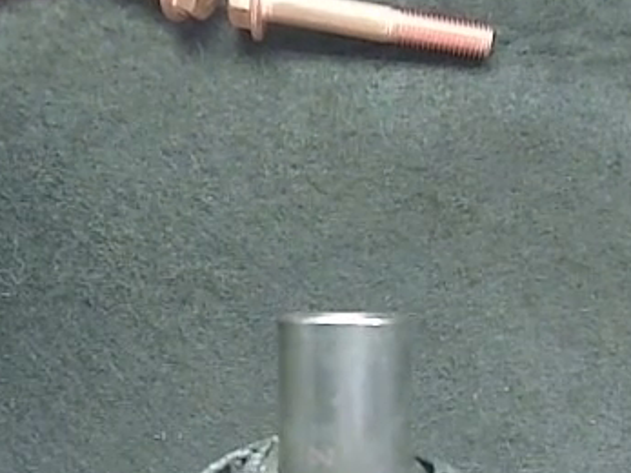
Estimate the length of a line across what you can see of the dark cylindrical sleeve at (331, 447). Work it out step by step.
Actual size ≈ 1.8 cm
Edge pixels: (280, 447), (410, 447)
Apparent size = 410 - 280 = 130 px
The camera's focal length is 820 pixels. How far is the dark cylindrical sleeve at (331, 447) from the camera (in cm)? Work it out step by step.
Distance = focal length * actual size / apparent size = 820 * 1.8 / 130 = 11.4 cm
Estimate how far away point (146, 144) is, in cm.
24.3
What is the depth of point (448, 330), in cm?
23.7
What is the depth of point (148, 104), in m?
0.243
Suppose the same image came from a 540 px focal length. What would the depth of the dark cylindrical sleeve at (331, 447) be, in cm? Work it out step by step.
Distance = focal length * actual size / apparent size = 540 * 1.8 / 130 = 7.5 cm
